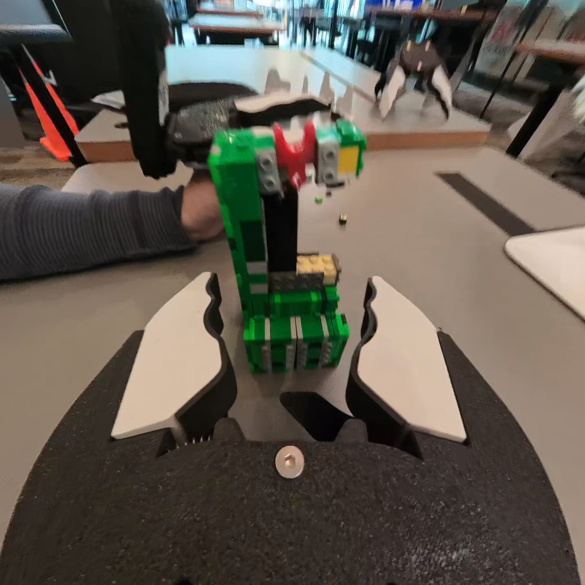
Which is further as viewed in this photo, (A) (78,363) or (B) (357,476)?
(A) (78,363)

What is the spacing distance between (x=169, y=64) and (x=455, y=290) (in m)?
1.12

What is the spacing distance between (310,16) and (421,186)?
607.3cm

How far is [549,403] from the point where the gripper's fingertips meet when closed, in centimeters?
20.7

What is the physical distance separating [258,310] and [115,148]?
0.43 meters

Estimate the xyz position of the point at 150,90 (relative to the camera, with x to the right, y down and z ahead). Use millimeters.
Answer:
(-102, -145, 176)

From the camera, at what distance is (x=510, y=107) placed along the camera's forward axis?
10.966 ft

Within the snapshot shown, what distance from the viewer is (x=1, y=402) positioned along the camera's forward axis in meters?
0.17

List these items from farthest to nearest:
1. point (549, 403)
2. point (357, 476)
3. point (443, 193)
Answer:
point (443, 193) → point (549, 403) → point (357, 476)

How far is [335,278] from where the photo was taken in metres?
0.15

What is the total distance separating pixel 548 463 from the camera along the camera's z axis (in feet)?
0.50

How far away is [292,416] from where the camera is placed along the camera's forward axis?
0.17 meters

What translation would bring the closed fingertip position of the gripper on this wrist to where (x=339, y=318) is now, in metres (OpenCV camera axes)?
(0.030, 0.026, 0.011)

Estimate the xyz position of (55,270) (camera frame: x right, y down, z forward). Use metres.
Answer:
(-0.226, -0.021, 0.234)

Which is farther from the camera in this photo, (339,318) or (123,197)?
(123,197)

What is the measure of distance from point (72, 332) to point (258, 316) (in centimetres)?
16.8

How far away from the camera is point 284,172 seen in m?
0.10

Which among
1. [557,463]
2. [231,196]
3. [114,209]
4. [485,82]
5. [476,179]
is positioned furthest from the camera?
[485,82]

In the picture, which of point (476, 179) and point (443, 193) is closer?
point (443, 193)

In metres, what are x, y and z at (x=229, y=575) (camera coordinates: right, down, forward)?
(-0.009, 0.042, 0.037)

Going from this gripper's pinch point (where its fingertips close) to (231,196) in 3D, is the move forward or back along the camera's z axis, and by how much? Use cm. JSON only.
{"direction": "back", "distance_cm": 4.8}

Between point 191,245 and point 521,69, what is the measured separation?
5.48m

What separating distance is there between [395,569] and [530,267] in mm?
337

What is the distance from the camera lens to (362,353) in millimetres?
78

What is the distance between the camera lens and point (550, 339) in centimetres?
21.0

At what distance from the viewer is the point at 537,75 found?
1357mm

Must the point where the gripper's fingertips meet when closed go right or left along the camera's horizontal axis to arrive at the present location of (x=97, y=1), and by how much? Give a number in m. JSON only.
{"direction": "left", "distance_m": 0.683}
